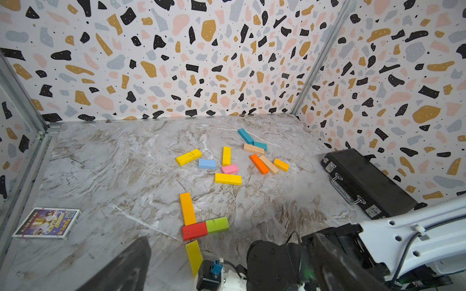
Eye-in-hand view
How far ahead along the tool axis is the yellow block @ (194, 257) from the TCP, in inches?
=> Estimated 6.7 in.
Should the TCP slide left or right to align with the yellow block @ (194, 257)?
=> The answer is left.
